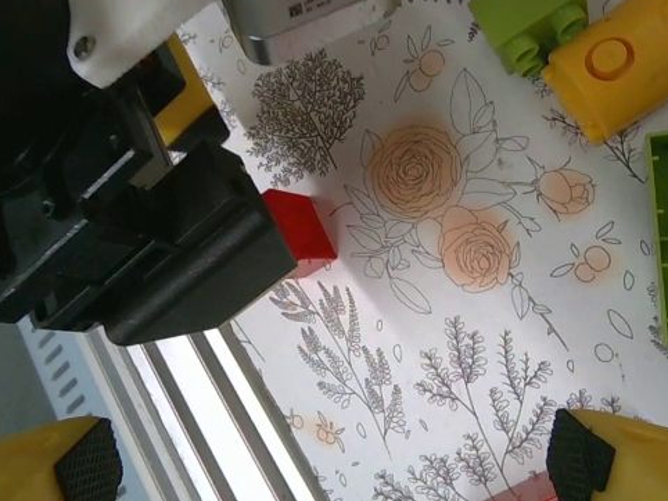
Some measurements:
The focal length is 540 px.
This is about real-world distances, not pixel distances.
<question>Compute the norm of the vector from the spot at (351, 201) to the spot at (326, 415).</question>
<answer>3.6 in.</answer>
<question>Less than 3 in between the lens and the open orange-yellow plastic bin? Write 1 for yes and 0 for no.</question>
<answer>No open orange-yellow plastic bin visible.</answer>
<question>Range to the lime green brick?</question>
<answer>6.7 in.</answer>
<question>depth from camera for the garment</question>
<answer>Garment not found.</answer>
